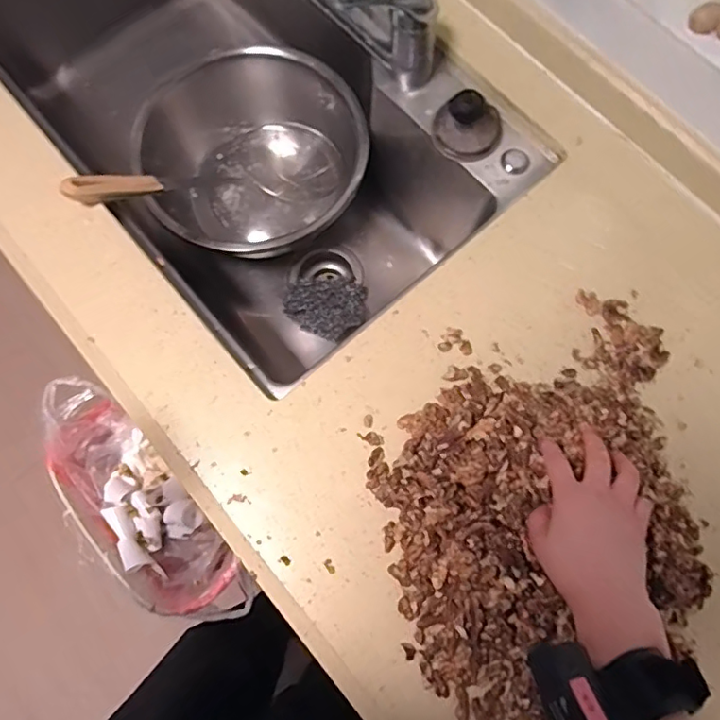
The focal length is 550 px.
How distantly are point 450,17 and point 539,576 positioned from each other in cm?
63.3

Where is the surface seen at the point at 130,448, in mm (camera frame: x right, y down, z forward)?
(-278, 107, 662)

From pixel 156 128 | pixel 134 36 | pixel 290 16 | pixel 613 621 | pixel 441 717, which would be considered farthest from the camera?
pixel 290 16

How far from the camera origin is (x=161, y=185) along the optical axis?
2.112 ft

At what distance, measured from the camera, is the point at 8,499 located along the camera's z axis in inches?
55.70

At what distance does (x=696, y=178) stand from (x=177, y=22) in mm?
853

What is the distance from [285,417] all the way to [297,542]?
11.5cm

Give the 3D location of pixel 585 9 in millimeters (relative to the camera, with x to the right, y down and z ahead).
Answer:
(245, -381, 595)

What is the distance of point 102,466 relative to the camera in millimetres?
662

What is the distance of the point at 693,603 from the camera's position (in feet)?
1.550

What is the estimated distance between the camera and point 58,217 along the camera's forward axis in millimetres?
585

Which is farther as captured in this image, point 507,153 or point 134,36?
point 134,36

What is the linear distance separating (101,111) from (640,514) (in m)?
0.941

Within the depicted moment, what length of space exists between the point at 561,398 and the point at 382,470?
183 millimetres

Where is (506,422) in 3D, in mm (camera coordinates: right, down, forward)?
(135, 58, 501)

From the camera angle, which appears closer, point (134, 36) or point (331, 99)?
point (331, 99)

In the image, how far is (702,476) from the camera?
50.9cm

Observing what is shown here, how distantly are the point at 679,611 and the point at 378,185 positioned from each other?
2.082ft

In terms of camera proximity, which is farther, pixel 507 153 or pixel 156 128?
pixel 156 128

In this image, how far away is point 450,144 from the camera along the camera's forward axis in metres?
0.633

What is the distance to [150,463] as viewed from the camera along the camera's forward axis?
25.85 inches

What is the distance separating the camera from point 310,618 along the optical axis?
477 mm

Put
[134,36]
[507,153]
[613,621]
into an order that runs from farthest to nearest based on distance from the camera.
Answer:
[134,36]
[507,153]
[613,621]
